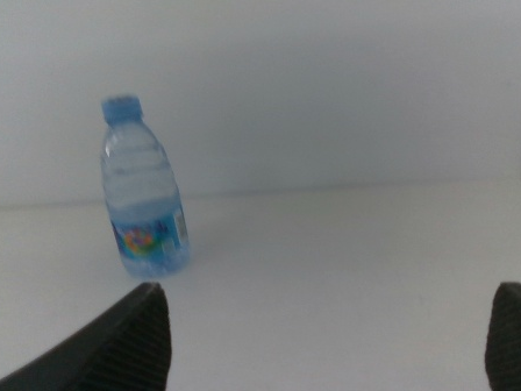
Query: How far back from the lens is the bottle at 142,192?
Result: The camera is 479 millimeters from the bottle at 142,192.
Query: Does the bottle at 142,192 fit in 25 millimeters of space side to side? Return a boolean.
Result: false
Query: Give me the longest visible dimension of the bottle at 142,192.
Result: About 170 millimeters.
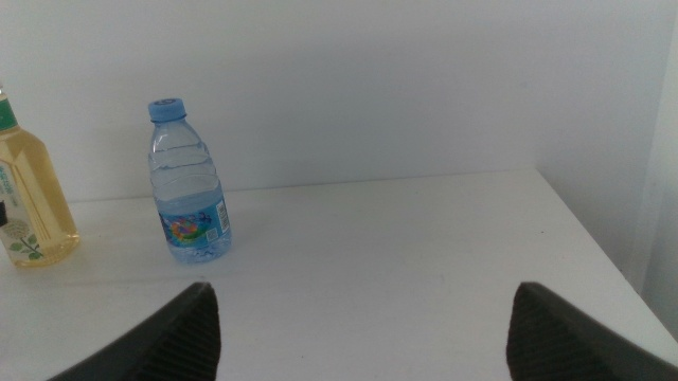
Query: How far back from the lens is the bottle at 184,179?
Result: The camera is 473 millimeters from the bottle at 184,179.
